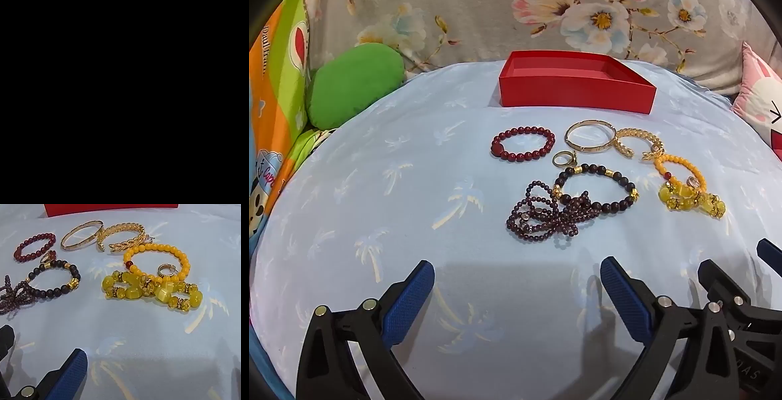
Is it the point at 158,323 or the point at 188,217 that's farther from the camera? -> The point at 188,217.
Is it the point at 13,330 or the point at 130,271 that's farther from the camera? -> The point at 130,271.
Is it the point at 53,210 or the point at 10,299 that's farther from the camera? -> The point at 53,210.
